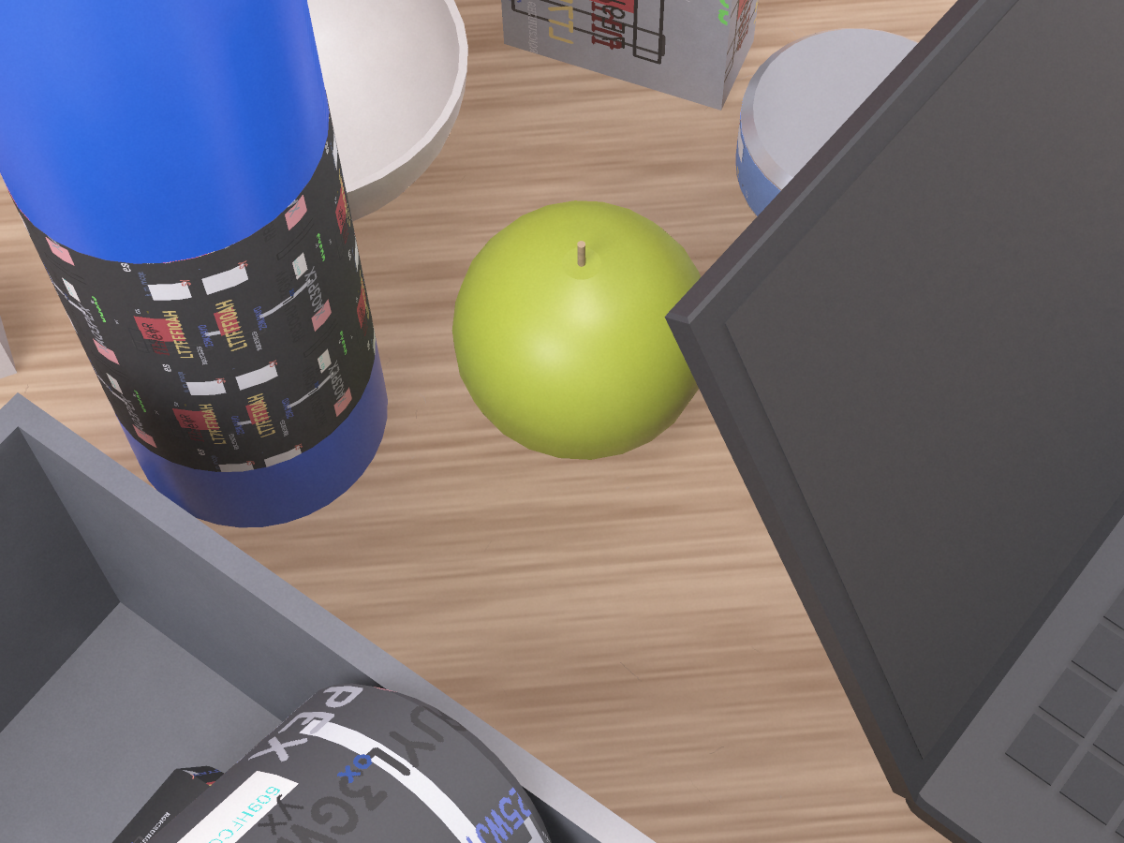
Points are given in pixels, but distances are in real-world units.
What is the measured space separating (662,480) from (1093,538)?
0.458ft

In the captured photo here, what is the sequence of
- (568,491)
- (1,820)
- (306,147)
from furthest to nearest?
(568,491), (1,820), (306,147)

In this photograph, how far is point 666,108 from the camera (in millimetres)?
674

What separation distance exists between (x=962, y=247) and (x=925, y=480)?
0.213 ft

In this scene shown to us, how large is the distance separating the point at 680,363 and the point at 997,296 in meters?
0.105

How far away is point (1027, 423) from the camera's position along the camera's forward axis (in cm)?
52.0

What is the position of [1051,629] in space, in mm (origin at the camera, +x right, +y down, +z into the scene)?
(153, 65, 556)

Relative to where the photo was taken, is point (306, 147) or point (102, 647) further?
point (102, 647)

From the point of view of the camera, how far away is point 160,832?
1.337ft

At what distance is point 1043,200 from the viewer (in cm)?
49.6

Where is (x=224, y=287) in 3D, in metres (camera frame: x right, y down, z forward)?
(-0.089, -0.036, 0.471)

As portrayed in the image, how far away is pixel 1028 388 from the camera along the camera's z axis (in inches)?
20.30

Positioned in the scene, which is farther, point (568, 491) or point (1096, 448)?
point (568, 491)

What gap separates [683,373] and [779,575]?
3.01 inches

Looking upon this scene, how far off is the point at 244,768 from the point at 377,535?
17.9cm

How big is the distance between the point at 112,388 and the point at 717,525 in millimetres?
199

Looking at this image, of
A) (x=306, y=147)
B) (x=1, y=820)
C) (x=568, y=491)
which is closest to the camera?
(x=306, y=147)

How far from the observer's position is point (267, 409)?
1.736 feet

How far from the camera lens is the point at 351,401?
1.845 feet

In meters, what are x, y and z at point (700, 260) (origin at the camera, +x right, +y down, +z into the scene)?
(0.050, -0.058, 0.640)

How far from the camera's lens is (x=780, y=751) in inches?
21.68

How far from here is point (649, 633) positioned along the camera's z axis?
570 mm
